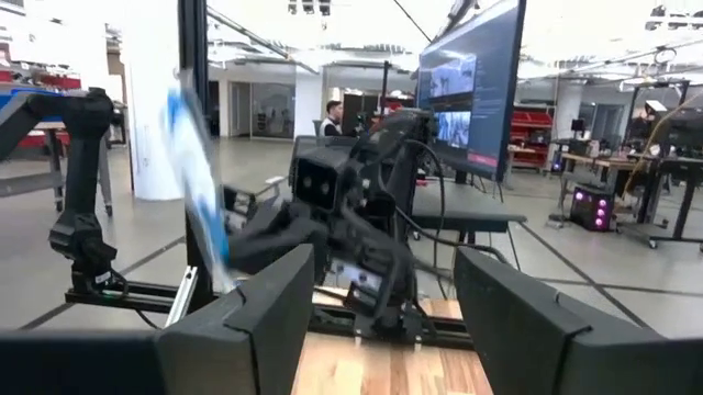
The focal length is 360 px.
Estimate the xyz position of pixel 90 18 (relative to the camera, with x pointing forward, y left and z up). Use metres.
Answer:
(4.348, 3.202, 2.225)

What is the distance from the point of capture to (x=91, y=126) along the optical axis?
2.099 feet

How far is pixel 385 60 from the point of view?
197.08 inches

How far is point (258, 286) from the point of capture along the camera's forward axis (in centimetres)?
7.6

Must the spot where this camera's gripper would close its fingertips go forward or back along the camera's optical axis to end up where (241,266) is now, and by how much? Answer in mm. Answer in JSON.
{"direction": "forward", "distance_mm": 129}

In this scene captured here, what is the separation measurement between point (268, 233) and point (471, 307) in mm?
210

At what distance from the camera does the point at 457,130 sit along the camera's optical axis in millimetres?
1064

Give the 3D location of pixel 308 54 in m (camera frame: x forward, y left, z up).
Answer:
(5.143, 0.623, 2.091)

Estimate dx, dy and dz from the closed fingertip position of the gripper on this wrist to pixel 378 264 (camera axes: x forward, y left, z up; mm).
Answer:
(169, -11, -33)

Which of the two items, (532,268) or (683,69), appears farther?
(683,69)

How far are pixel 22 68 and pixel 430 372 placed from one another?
18.449ft

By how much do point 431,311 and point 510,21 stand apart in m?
0.654

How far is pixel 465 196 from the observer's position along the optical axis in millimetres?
1262

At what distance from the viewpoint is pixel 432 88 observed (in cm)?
127.9

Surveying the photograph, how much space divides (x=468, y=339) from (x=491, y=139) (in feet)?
1.555

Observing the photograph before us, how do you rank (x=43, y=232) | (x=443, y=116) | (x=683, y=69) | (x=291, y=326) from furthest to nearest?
(x=683, y=69), (x=43, y=232), (x=443, y=116), (x=291, y=326)

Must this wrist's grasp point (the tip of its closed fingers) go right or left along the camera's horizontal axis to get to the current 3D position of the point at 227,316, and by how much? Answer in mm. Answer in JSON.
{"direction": "left", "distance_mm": 32}

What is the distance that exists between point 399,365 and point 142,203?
425.9cm

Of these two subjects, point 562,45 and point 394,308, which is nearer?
point 394,308

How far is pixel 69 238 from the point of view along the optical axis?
64.6 cm

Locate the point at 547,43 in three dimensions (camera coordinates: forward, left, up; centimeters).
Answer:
(492.5, -273.0, 216.7)

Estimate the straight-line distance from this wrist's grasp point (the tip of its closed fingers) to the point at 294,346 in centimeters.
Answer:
3.8

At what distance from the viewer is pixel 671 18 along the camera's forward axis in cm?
464.3

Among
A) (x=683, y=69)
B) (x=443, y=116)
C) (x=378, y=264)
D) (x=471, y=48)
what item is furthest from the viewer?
(x=683, y=69)

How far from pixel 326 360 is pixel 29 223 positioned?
156.51 inches

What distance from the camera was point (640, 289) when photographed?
286.3cm

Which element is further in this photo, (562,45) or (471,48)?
(562,45)
